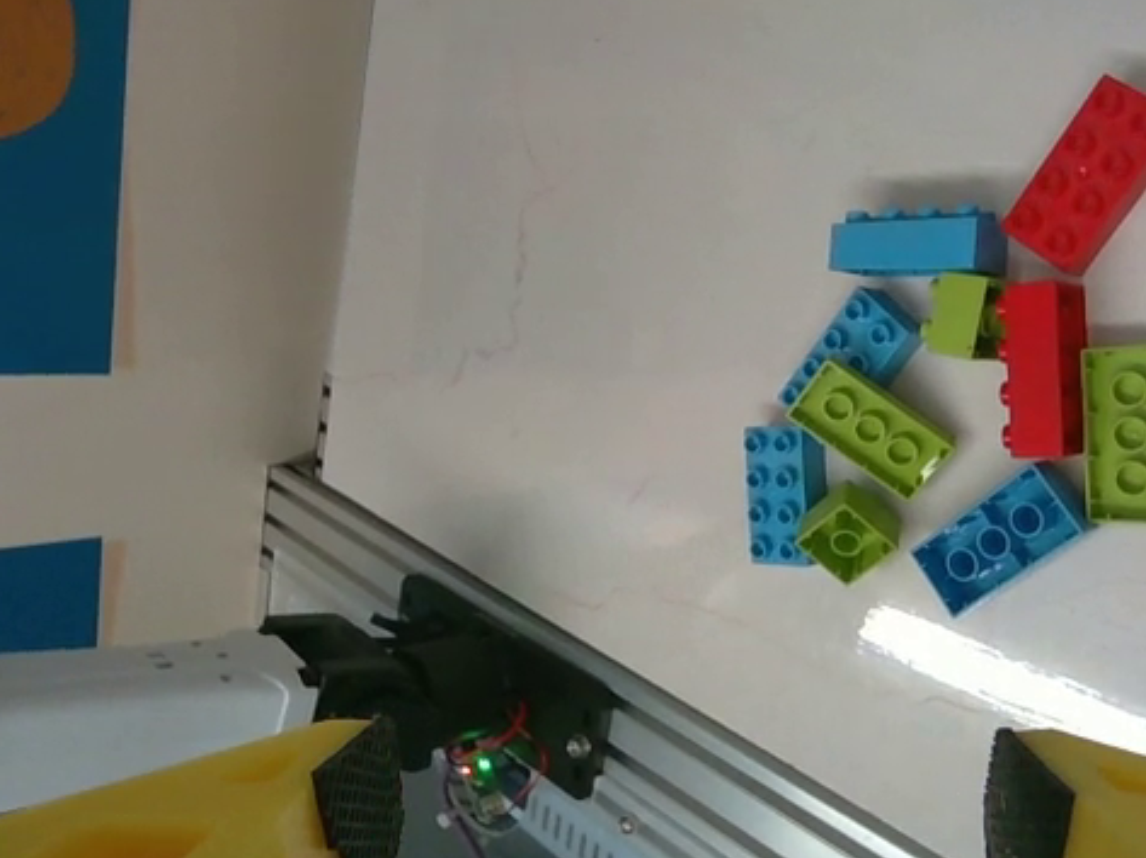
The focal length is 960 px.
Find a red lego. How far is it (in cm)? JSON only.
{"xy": [1125, 134], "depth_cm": 33.1}
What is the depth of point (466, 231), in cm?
60.5
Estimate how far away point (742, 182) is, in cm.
46.2
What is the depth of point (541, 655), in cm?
55.9
